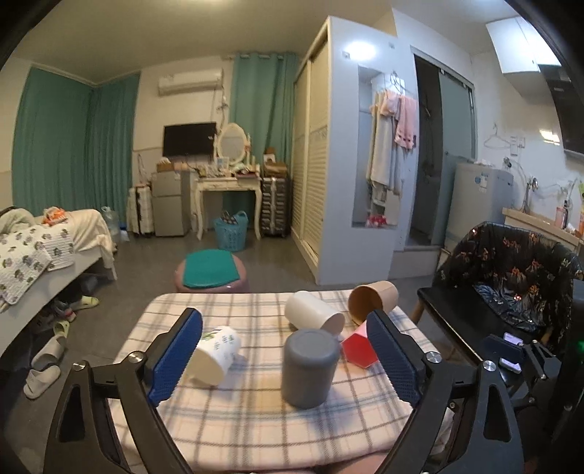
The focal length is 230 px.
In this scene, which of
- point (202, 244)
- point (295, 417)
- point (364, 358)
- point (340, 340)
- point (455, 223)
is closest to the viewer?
point (295, 417)

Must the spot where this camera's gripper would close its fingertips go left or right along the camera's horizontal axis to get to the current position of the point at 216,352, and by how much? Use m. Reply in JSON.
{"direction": "left", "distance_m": 0.090}

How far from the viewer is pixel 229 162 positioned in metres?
2.565

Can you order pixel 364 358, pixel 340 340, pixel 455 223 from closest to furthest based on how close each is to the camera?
pixel 364 358, pixel 340 340, pixel 455 223

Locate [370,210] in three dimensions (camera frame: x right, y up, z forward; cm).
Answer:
(62.2, 27.9, 151.1)

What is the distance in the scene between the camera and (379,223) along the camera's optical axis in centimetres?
155.3

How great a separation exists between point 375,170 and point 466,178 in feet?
2.903

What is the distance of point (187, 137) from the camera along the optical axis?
2431mm

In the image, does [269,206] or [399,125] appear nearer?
[399,125]

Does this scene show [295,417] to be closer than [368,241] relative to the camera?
Yes

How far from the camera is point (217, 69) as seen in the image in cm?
210.0

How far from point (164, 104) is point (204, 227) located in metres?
1.850

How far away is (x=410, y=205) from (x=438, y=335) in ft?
3.202

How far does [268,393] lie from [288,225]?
247.9 centimetres

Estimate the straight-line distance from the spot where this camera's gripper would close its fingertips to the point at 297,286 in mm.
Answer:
1516

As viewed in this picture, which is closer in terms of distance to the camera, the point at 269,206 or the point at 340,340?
the point at 340,340

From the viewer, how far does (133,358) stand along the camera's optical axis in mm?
66

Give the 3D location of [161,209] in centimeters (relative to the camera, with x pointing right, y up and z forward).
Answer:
(-147.5, 49.3, 240.5)

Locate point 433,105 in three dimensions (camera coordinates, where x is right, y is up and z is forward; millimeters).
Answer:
(1866, 1806, 1903)

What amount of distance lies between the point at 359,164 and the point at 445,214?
0.979 meters

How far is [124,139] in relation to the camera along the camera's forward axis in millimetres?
2359

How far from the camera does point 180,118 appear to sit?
2364 mm

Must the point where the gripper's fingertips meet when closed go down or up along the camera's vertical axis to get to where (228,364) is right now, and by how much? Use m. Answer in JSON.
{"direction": "down", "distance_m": 0.127}

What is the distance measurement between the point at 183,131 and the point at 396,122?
8.098 feet

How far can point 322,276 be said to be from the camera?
5.244 ft

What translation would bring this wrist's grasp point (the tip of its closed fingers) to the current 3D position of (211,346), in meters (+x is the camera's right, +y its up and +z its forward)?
(-0.098, -0.097, 0.145)

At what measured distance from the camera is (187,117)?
2372 millimetres
